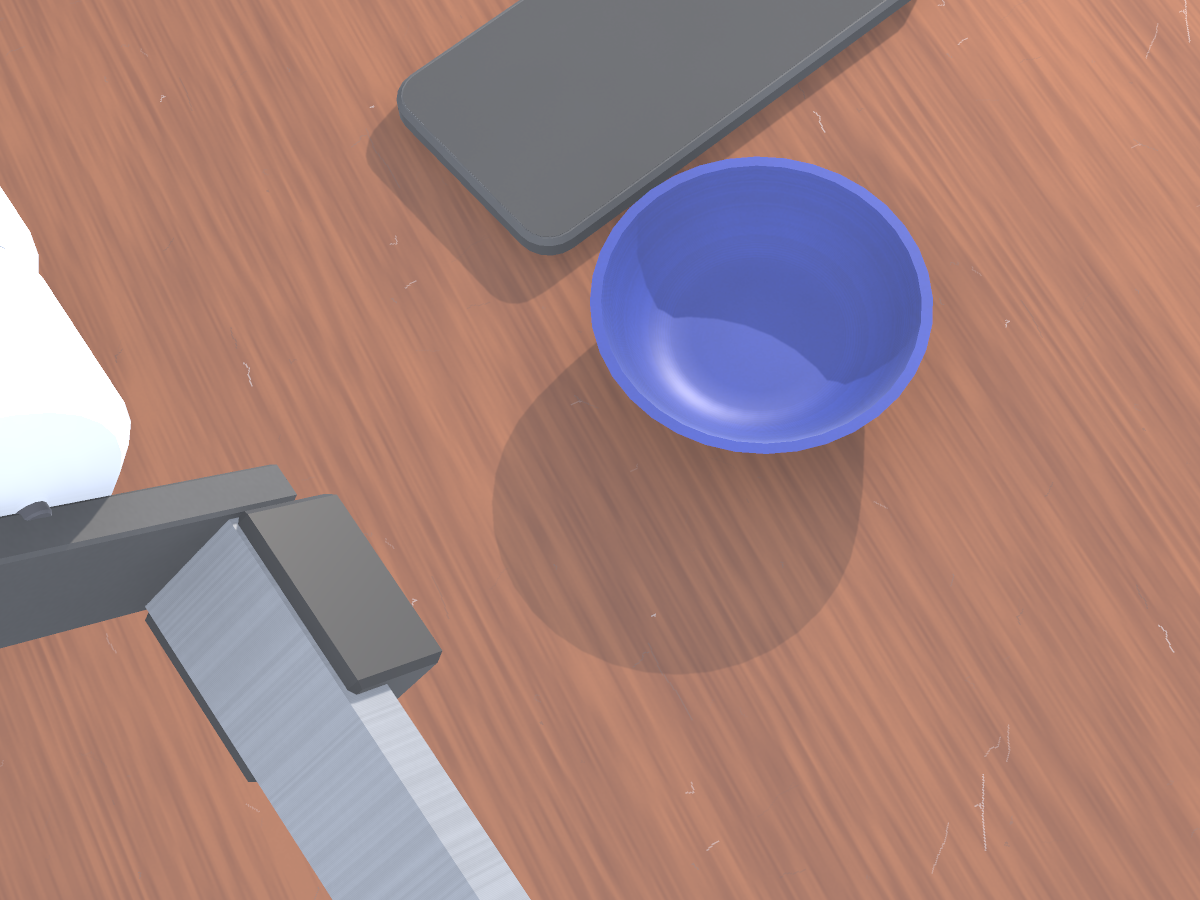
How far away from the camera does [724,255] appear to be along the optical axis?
572mm

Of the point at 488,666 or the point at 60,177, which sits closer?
the point at 488,666

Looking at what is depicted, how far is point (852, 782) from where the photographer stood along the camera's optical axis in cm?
50.9

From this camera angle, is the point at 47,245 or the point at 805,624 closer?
the point at 805,624

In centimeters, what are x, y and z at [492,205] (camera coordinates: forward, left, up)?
(57.9, 3.0, 6.9)

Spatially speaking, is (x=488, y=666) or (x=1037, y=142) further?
(x=1037, y=142)

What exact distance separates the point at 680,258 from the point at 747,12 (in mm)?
86

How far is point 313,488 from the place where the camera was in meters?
0.549

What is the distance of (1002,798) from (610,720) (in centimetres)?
9.9

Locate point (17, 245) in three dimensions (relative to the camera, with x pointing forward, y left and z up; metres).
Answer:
(0.237, 0.067, 0.024)

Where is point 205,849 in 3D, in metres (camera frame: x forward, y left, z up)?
(0.506, 0.098, -0.099)

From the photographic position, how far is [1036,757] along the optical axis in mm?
511

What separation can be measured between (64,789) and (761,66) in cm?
28.0

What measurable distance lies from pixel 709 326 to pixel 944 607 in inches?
3.97

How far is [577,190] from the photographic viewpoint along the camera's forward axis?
0.578 metres

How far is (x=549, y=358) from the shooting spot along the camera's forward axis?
1.851ft

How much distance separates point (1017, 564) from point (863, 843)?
8.6cm

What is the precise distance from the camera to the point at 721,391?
554 mm

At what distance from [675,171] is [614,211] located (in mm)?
23

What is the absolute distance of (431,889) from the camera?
252 mm

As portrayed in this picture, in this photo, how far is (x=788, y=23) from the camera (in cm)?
60.2
